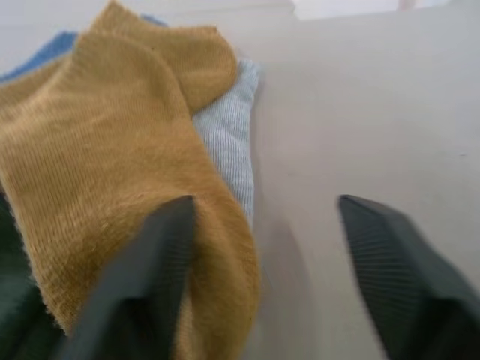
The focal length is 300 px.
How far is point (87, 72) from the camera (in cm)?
15.5
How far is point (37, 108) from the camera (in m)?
0.127
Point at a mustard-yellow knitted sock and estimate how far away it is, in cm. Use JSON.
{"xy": [100, 144], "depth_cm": 11.8}
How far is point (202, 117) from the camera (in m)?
0.167
